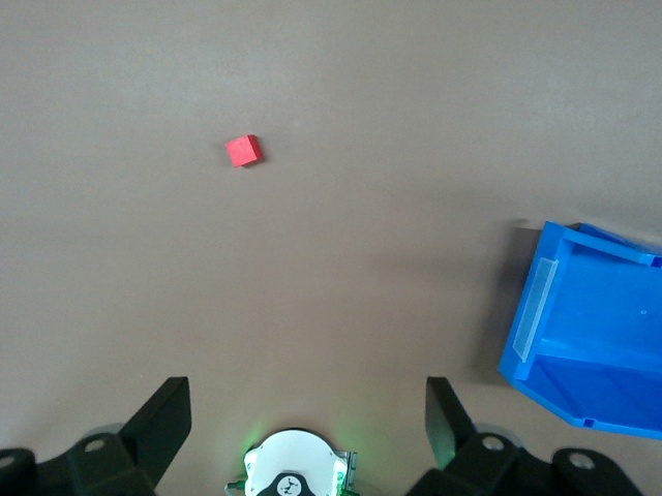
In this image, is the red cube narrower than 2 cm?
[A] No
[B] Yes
[A] No
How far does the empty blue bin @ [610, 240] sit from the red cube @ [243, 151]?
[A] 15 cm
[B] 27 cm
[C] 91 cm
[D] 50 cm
[D] 50 cm
